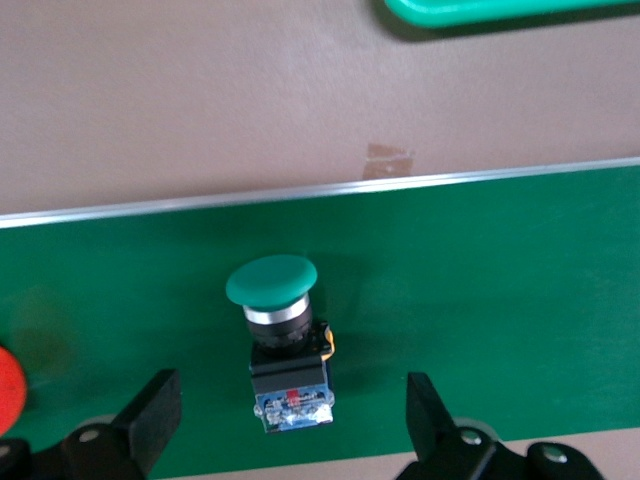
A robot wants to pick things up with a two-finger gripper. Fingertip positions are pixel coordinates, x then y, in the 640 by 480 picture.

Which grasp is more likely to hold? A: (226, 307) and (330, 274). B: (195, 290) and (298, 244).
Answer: A

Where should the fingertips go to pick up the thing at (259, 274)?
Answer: [[229, 345], [353, 321]]

